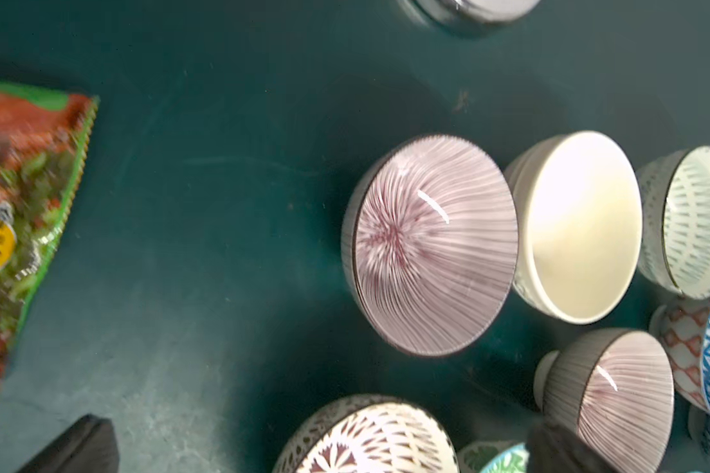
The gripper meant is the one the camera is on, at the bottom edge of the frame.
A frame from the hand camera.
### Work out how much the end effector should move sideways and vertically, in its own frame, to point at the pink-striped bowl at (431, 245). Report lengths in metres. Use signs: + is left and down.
(-0.071, 0.061)

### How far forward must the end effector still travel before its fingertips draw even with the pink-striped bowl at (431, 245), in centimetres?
17.5

